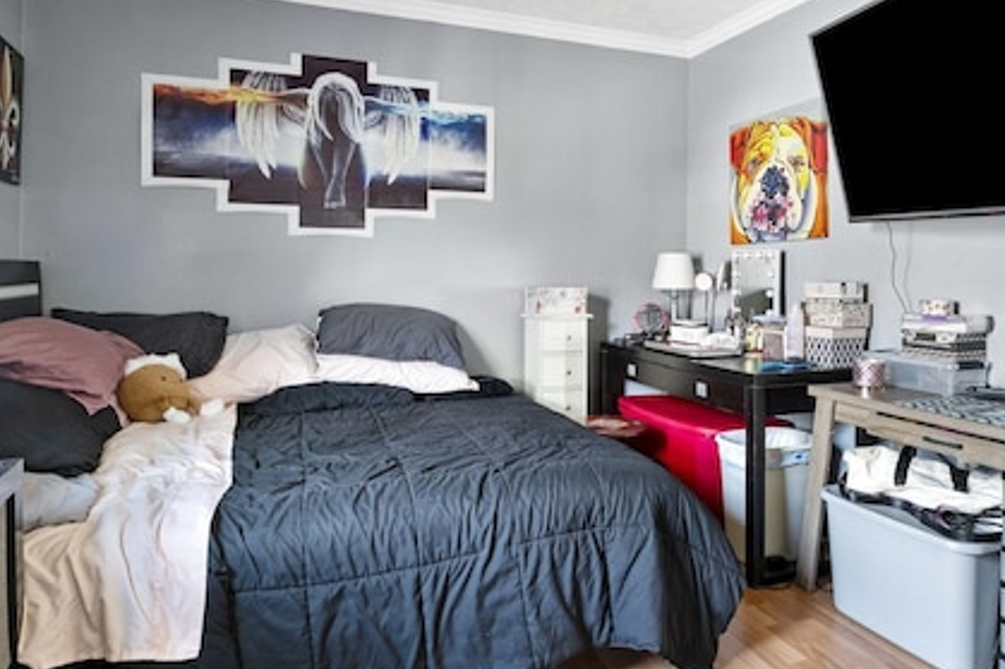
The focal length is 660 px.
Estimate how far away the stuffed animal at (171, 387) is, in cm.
234.4
